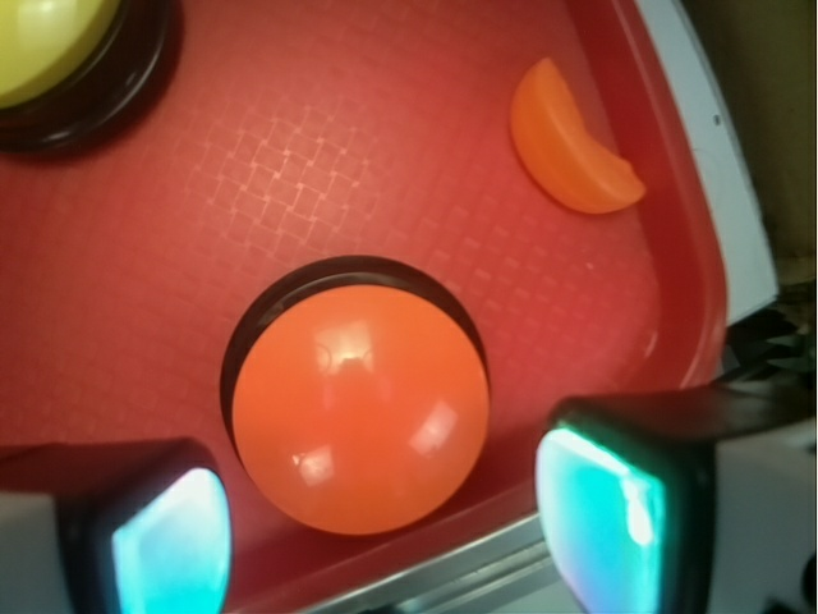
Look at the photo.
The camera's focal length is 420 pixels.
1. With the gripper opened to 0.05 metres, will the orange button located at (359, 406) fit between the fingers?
no
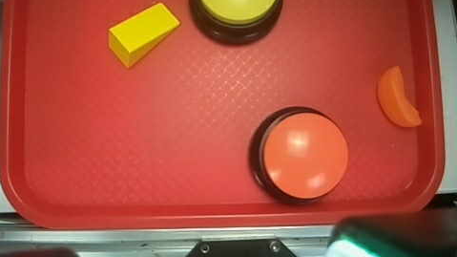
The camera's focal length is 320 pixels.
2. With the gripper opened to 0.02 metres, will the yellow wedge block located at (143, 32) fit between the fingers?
no
